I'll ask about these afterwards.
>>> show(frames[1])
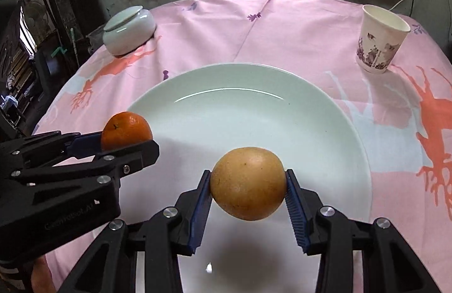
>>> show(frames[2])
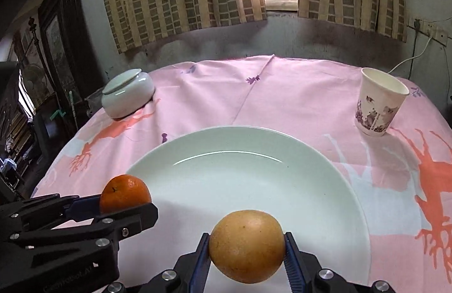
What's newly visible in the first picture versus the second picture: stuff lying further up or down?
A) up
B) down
B) down
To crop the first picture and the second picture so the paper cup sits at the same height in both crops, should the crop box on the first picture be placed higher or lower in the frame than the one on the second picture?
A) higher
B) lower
A) higher
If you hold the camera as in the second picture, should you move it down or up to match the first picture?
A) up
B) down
B) down
